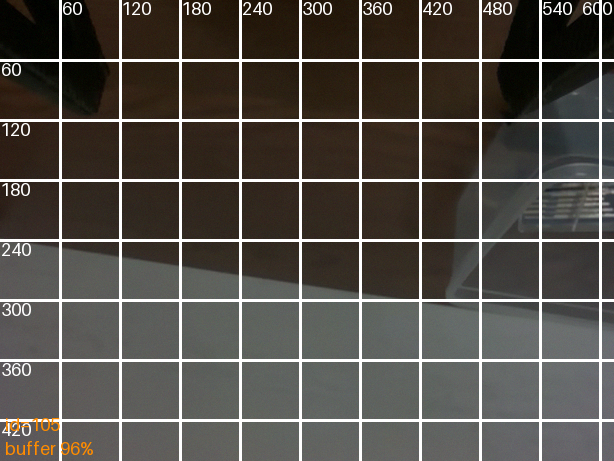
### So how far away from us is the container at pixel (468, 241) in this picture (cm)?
30.4 centimetres

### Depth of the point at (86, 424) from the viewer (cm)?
50.7 centimetres

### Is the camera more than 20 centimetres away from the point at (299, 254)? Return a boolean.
true

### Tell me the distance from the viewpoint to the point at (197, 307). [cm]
58.2 centimetres

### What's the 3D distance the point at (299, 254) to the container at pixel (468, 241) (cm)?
26.7 centimetres

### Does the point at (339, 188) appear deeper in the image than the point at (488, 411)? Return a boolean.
false

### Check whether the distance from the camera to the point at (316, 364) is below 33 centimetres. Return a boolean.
false

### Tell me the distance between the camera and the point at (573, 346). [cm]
55.8 centimetres

